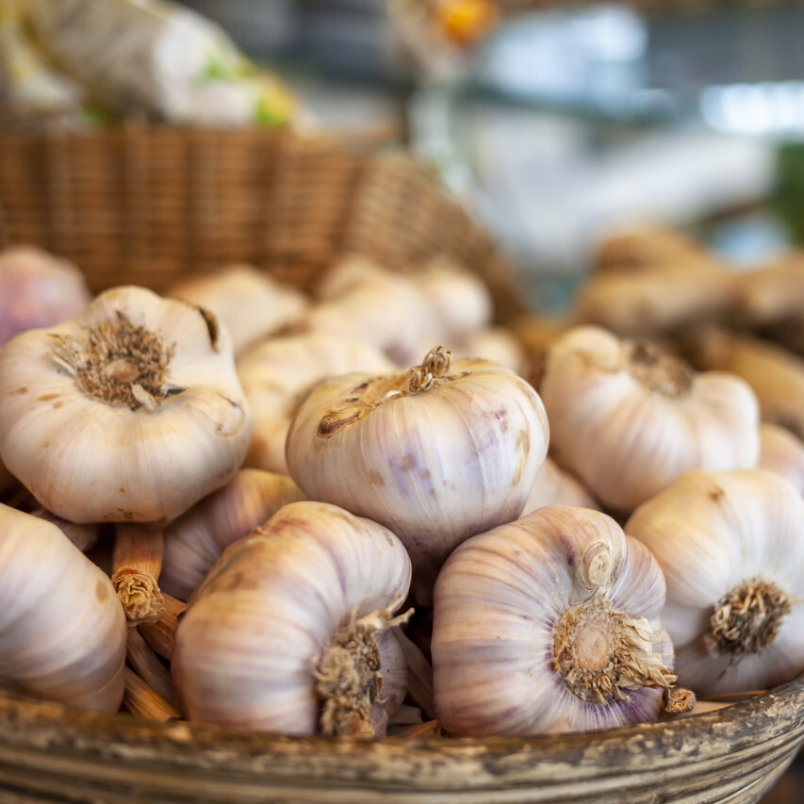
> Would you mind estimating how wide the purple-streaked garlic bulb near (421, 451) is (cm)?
The purple-streaked garlic bulb near (421, 451) has a width of 6.1cm.
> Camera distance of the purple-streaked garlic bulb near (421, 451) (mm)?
Along the camera's viewing axis, the purple-streaked garlic bulb near (421, 451) is 273mm out.
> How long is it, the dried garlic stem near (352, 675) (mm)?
The length of the dried garlic stem near (352, 675) is about 27mm.
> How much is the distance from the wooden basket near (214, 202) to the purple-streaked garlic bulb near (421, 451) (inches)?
A string stretched from the wooden basket near (214, 202) to the purple-streaked garlic bulb near (421, 451) would measure 11.5in.
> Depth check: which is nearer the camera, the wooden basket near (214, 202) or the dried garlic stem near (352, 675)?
In the depth comparison of the wooden basket near (214, 202) and the dried garlic stem near (352, 675), the closer one is the dried garlic stem.
